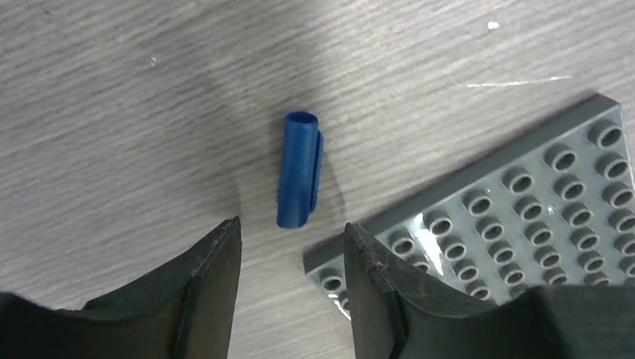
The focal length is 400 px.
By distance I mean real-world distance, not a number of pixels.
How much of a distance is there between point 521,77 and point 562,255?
0.085 metres

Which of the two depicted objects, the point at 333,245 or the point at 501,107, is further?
the point at 333,245

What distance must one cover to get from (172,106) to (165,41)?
0.066ft

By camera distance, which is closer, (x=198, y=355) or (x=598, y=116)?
(x=198, y=355)

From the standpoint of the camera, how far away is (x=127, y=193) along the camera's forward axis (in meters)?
0.140

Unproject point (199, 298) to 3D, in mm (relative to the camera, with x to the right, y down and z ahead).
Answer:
(-25, 25, 83)

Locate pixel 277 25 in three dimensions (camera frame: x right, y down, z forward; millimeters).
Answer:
(-12, -45, 117)

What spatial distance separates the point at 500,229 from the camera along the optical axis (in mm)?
159

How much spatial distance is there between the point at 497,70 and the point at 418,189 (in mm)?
50

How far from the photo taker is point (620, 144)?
0.147 m

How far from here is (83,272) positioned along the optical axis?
0.157 m

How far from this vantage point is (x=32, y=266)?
15.2 cm

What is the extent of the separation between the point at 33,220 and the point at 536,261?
20.3cm

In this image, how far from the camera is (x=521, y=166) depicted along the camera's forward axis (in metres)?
0.148

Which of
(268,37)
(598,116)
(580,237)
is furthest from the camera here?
(580,237)

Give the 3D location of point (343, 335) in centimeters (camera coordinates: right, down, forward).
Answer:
(1.3, 7.9, 20.2)

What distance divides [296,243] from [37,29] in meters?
0.113

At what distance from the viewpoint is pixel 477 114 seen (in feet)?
0.470

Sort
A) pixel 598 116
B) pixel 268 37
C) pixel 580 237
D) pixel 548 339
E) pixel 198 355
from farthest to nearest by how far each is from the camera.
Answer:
1. pixel 580 237
2. pixel 598 116
3. pixel 268 37
4. pixel 198 355
5. pixel 548 339

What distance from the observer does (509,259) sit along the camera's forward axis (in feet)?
0.554

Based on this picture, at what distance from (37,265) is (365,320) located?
0.135 m

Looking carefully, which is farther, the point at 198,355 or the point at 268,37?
the point at 268,37

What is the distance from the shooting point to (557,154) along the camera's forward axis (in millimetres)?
143
